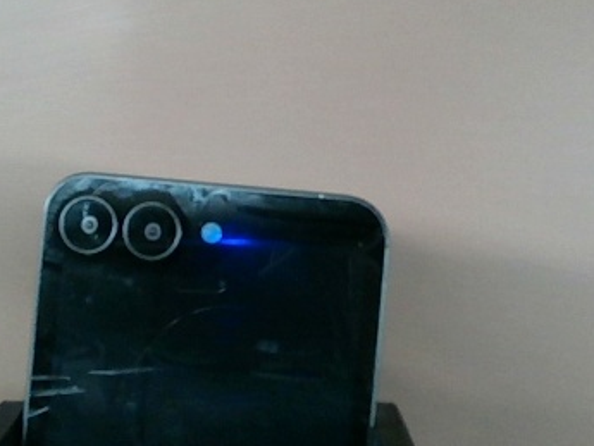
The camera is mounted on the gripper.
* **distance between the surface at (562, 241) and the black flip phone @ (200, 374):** 5.5 in.
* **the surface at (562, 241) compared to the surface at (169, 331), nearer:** The surface at (169, 331).
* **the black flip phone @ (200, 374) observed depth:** 5.5 in.
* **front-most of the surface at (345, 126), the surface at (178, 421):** The surface at (178, 421).
